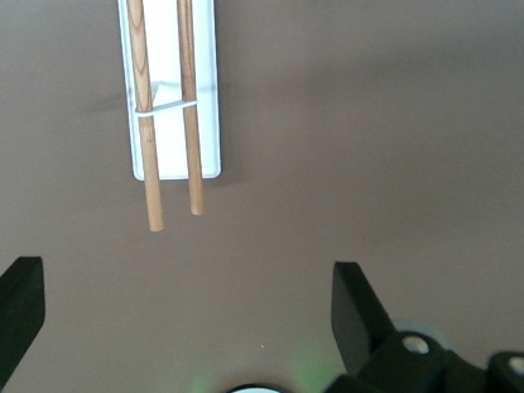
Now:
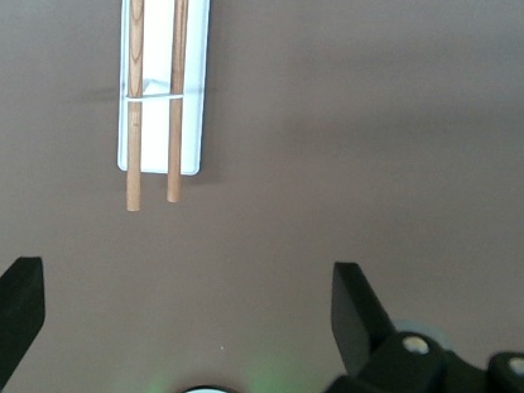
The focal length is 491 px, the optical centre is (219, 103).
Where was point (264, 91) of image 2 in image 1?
[282, 81]
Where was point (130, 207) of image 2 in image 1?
[153, 228]
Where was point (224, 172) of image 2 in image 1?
[247, 170]
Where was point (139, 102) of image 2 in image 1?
[150, 117]
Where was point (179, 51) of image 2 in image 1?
[188, 54]
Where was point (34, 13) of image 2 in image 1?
[25, 23]
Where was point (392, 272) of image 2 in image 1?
[432, 254]
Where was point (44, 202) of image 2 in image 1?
[62, 220]
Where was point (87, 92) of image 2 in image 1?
[92, 102]
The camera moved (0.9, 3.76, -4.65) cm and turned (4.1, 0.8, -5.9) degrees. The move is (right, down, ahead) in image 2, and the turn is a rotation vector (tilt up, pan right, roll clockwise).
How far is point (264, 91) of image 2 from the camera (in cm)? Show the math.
In image 1: (282, 81)
Lens distortion: small
With the camera's turn undone = (282, 81) rotated by (-4.1, -0.8, 5.9) degrees = (275, 122)
Disparity in y = 122 - 91 = 31 px
Pixels from centre = 122 - 103 = 19 px
Depth = (focal length × move down - pixels from centre × move ahead) / disparity = (491 × 3.76 - 19 × (-4.65)) / 31 = (1846.16 - (-88.35)) / 31 = 1934.51 / 31 = 62.4 cm
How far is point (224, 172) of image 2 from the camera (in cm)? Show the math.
In image 1: (247, 170)
Lens distortion: small
With the camera's turn undone = (247, 170) rotated by (-4.1, -0.8, 5.9) degrees = (232, 208)
Disparity in y = 208 - 172 = 36 px
Pixels from centre = 208 - 103 = 105 px
Depth = (focal length × move down - pixels from centre × move ahead) / disparity = (491 × 3.76 - 105 × (-4.65)) / 36 = (1846.16 - (-488.25)) / 36 = 2334.41 / 36 = 64.8 cm
